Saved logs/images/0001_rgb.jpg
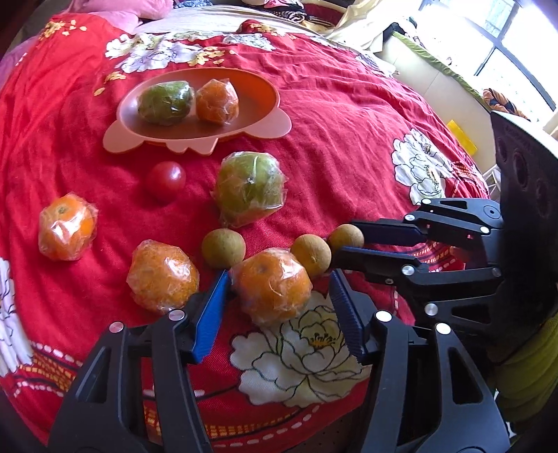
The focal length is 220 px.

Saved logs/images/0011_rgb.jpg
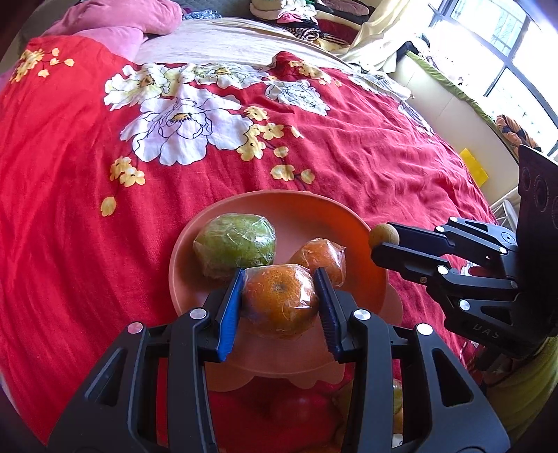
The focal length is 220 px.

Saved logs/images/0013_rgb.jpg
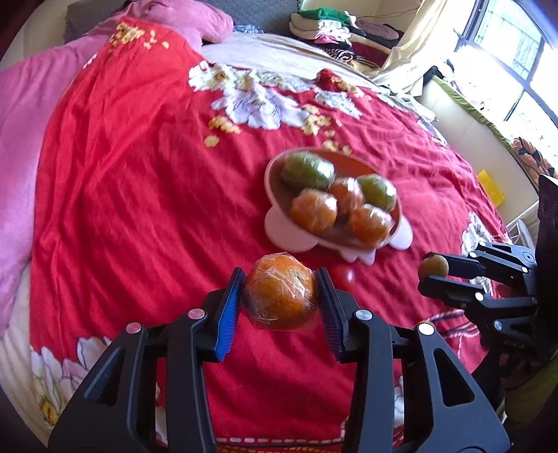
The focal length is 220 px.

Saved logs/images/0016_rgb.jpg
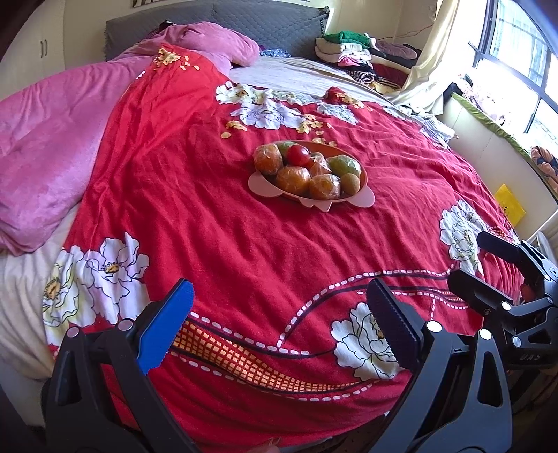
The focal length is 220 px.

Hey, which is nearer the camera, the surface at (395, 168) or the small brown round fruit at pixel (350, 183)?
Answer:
The small brown round fruit at pixel (350, 183)
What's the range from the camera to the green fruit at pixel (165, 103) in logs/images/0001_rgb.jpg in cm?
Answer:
14.3 centimeters
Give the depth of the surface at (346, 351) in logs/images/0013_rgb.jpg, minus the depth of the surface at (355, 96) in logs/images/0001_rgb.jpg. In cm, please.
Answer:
-22.0 centimeters
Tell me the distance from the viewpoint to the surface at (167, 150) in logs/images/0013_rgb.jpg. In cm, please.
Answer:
20.7 centimeters
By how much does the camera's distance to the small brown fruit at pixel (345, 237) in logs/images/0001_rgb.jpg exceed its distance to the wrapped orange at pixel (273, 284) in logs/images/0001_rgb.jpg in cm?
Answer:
3.8 centimeters
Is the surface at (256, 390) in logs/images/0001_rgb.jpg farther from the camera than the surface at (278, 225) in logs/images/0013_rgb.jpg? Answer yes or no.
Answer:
No
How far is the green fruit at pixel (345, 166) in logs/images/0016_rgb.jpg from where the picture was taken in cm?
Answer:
26.7 centimeters
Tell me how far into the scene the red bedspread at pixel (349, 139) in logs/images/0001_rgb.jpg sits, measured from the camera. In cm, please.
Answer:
19.1 centimeters
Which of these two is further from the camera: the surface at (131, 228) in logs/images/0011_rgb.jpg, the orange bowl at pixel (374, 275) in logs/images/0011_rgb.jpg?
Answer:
The orange bowl at pixel (374, 275) in logs/images/0011_rgb.jpg
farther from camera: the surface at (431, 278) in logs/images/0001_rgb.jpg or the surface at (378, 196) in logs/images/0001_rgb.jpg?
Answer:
The surface at (378, 196) in logs/images/0001_rgb.jpg
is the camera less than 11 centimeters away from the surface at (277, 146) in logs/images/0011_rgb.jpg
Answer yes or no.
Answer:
No
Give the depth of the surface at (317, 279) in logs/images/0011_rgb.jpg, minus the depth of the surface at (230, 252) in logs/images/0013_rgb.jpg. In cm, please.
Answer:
-5.7 centimeters
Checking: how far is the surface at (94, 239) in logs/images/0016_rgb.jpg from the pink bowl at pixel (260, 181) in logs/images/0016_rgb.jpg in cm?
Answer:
21.4 centimeters
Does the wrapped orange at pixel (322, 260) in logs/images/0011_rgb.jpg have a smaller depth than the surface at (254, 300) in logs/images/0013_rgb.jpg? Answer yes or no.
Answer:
No
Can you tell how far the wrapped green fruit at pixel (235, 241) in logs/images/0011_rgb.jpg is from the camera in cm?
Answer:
12.5 centimeters
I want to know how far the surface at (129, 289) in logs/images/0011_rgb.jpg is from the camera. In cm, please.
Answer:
11.1 centimeters
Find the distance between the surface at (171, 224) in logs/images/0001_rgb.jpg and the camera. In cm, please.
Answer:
12.5 centimeters
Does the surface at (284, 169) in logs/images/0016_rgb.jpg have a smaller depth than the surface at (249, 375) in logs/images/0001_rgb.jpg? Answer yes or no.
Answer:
No
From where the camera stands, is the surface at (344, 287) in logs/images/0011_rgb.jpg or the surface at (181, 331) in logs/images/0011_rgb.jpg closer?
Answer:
The surface at (181, 331) in logs/images/0011_rgb.jpg
